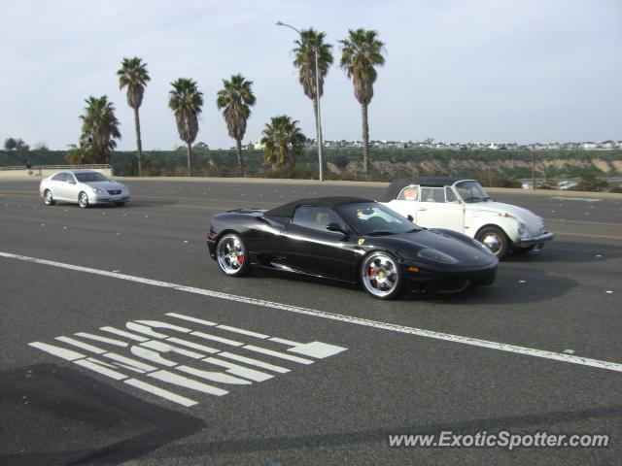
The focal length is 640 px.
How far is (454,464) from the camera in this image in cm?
394

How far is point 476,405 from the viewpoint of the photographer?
4816mm

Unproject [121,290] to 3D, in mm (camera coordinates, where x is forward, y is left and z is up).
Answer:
(9203, 2705, -827)

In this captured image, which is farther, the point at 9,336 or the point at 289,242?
the point at 289,242

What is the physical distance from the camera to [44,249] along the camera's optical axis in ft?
43.6

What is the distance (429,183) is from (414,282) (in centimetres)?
484

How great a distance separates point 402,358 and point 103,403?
2.65m

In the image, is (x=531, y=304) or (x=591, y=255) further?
(x=591, y=255)

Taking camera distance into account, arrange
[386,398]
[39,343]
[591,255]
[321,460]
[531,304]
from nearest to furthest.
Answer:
[321,460]
[386,398]
[39,343]
[531,304]
[591,255]

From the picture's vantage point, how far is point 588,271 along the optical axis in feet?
33.3

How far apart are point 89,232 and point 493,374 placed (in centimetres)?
1293

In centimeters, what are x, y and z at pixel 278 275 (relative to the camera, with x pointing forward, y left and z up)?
(956, 48, -63)

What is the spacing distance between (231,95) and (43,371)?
5223 cm

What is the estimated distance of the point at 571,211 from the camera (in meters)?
20.9

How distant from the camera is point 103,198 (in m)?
23.3

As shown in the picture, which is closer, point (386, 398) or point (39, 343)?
point (386, 398)

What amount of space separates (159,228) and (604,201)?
1806 cm

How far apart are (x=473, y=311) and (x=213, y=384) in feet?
11.7

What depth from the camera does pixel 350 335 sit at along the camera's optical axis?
265 inches

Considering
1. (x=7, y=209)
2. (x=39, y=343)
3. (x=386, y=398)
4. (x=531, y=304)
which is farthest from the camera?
(x=7, y=209)

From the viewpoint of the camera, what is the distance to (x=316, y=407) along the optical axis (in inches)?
191

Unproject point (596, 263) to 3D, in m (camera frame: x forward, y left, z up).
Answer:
(10.89, -4.83, -0.52)

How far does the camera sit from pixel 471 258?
8195 mm
